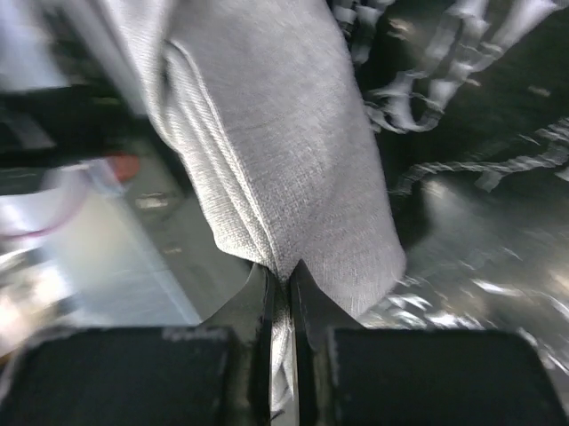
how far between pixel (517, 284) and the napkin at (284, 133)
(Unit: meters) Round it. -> 0.14 meters
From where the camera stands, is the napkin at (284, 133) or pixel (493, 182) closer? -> The napkin at (284, 133)
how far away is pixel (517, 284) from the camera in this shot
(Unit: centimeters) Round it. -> 18 centimeters
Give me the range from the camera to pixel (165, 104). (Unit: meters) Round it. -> 0.13 meters
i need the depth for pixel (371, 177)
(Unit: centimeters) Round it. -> 17 centimeters
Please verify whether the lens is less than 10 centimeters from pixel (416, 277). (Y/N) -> N
